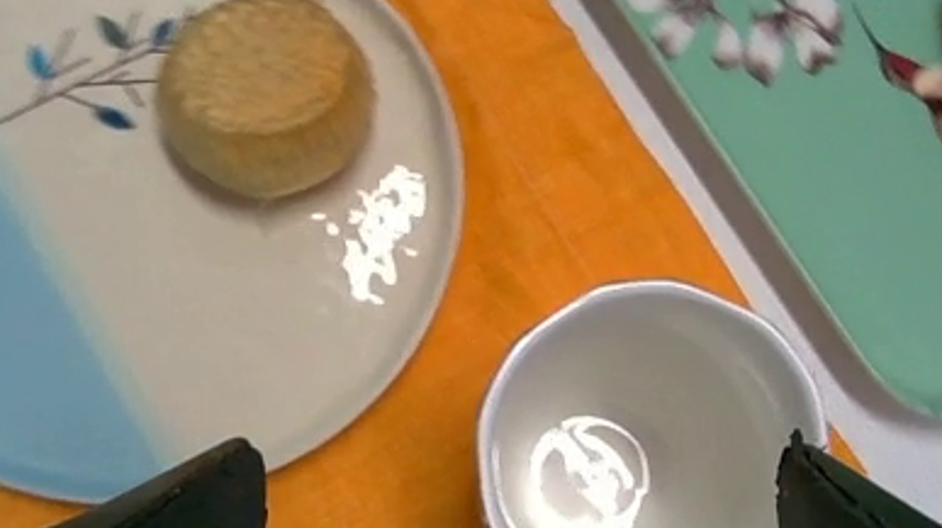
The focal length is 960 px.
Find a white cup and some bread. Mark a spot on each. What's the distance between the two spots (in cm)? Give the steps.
White cup: pixel (646, 368), depth ≈ 26.3 cm
Bread: pixel (264, 91), depth ≈ 29.0 cm
Gap across the image ≈ 14.2 cm
Depth gap = 29.0 - 26.3 = 2.7 cm
Total distance = √(gap across the image² + depth gap²) = √(14.2² + 2.7²) = 14.5 cm
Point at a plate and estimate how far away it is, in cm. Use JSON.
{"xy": [1, 271], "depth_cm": 30.7}
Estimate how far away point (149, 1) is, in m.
0.329
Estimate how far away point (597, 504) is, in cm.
31.5
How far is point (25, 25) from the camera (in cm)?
32.2
